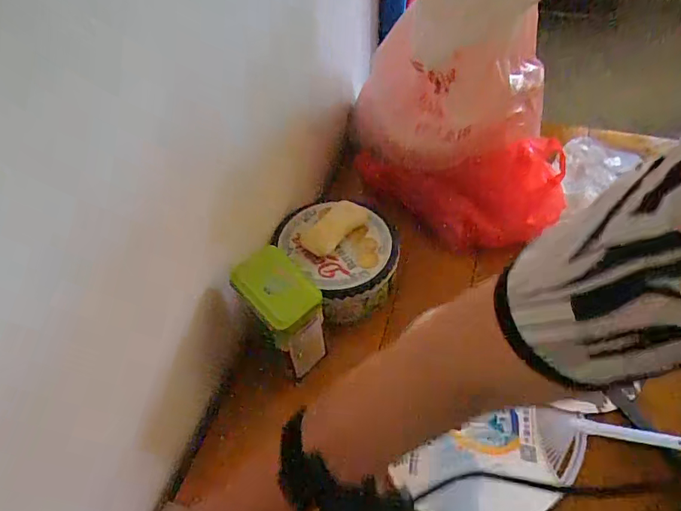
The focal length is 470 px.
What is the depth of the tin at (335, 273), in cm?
57.9
